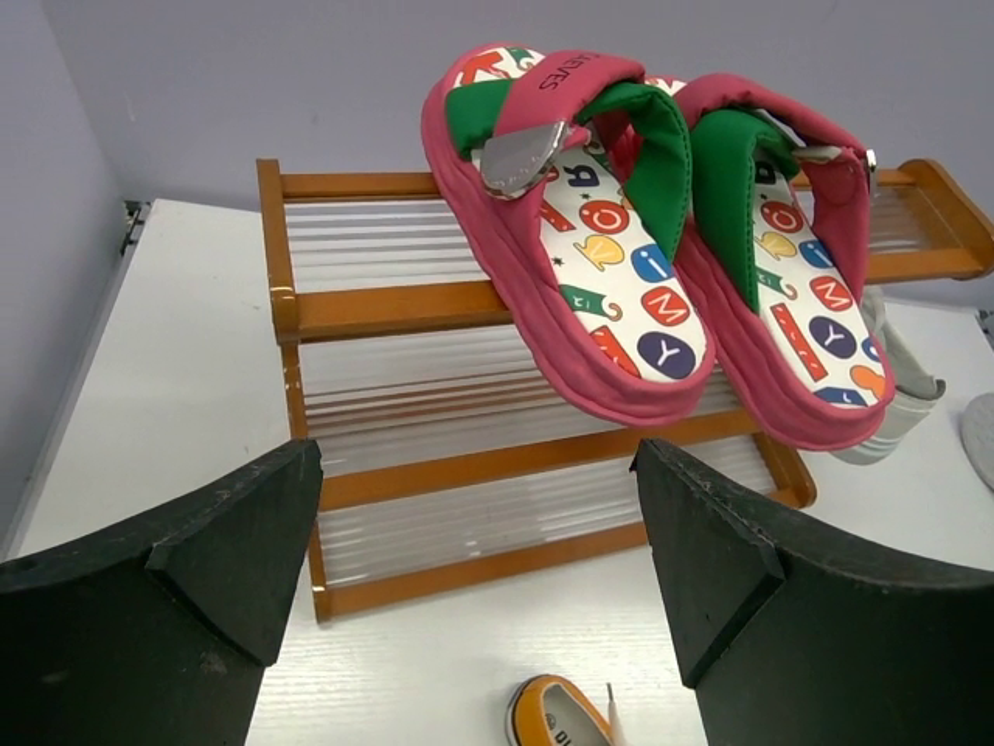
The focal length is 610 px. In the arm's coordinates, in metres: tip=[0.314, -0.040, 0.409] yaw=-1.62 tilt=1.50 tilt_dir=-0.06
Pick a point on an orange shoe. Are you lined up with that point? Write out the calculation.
Orange shoe: pixel (550, 714)
Where the gripper would land if lowered vertically: (385, 688)
Gap right in the picture ≈ 0.117 m
Gap up in the picture ≈ -0.020 m
Picture right, in the arm's axes = (cos(yaw), sin(yaw)) = (cos(-1.62), sin(-1.62)) = (-0.049, -0.999)
Picture up, in the arm's axes = (-sin(yaw), cos(yaw)) = (0.999, -0.049)
Move = gap right × picture right + gap up × picture up = 0.117 × (-0.049, -0.999) + (-0.020) × (0.999, -0.049) = (-0.026, -0.116) m
Goal = tip + move = (0.314, -0.040) + (-0.026, -0.116) = (0.288, -0.156) m
Distance to move = √((-0.026)² + (-0.116)²) = 0.119 m
Lined up (within 0.02 m)? 0.119 ≥ 0.02, so no
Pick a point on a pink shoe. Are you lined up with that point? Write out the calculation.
Pink shoe: pixel (522, 125)
Where the gripper would land if lowered vertically: (385, 688)
Gap right in the picture ≈ 0.021 m
Gap up in the picture ≈ 0.181 m
Picture right, in the arm's axes = (cos(yaw), sin(yaw)) = (cos(-1.62), sin(-1.62)) = (-0.049, -0.999)
Picture up, in the arm's axes = (-sin(yaw), cos(yaw)) = (0.999, -0.049)
Move = gap right × picture right + gap up × picture up = 0.021 × (-0.049, -0.999) + 0.181 × (0.999, -0.049) = (0.180, -0.030) m
Goal = tip + move = (0.314, -0.040) + (0.180, -0.030) = (0.494, -0.070) m
Distance to move = √(0.180² + (-0.030)²) = 0.182 m
Lined up (within 0.02 m)? 0.182 ≥ 0.02, so no
